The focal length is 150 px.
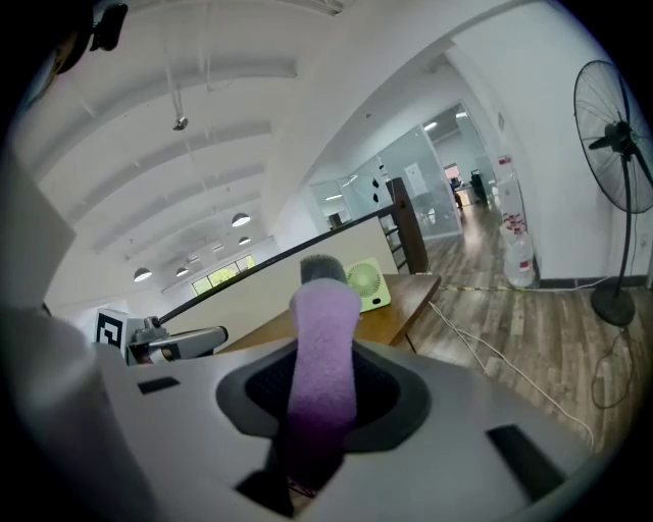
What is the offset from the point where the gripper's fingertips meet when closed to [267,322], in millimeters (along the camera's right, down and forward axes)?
(-304, 264, 630)

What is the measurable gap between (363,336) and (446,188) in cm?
342.3

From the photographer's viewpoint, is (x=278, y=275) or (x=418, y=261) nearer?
(x=278, y=275)

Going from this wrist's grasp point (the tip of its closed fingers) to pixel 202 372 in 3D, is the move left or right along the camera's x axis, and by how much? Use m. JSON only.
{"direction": "left", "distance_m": 0.050}

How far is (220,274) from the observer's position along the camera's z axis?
16.135 ft

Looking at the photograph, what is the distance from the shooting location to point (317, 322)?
0.291 ft

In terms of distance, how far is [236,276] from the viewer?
0.706 m

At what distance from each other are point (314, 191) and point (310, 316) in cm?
411.0

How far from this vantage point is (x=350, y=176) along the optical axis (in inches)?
161.69

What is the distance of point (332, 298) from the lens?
10.1cm

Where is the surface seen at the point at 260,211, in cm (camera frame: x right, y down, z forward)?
(-244.7, -182.2, 518.8)

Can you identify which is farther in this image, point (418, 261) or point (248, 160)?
point (248, 160)

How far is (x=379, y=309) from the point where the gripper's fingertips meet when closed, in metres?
0.410

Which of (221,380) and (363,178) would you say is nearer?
(221,380)

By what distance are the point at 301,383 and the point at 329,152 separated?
2642mm

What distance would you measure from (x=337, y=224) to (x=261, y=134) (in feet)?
8.804

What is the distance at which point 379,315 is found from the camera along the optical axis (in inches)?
17.29

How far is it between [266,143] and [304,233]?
8.058 feet

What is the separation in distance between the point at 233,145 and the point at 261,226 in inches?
120.84

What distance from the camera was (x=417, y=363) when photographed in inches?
2.42

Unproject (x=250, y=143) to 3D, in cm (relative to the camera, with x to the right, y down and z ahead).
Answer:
(-173.0, -264.8, 271.9)

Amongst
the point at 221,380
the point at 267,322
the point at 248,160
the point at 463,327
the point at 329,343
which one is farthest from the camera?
the point at 248,160

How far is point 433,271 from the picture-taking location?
6.210 feet

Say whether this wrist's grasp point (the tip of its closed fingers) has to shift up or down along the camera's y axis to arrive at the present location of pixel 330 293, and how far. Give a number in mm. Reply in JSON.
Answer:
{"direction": "up", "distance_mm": 31}

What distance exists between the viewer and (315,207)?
3.589 metres

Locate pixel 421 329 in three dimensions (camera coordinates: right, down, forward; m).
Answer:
(0.797, 0.581, 1.125)

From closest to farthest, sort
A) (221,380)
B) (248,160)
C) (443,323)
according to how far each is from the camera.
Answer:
(221,380) < (443,323) < (248,160)
